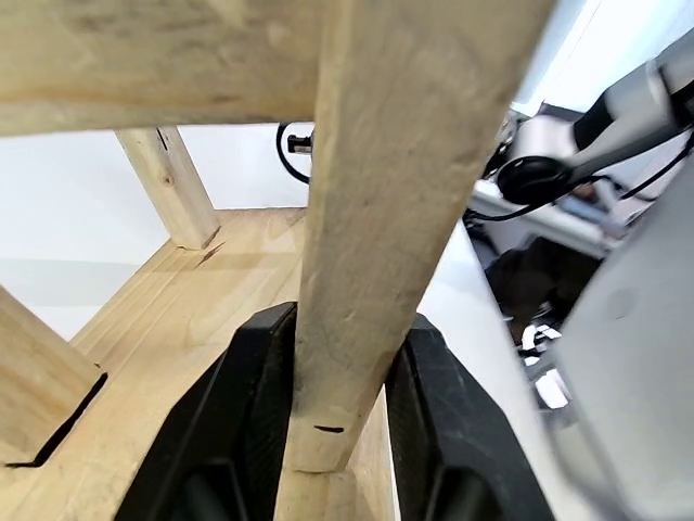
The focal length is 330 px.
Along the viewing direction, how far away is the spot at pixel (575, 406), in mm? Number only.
226
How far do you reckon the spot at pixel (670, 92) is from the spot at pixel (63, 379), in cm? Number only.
47.0
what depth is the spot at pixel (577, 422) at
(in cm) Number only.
22.5
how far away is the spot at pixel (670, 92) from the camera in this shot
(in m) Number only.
0.284
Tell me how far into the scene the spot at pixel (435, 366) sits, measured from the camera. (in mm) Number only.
65
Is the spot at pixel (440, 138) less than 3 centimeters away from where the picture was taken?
Nope
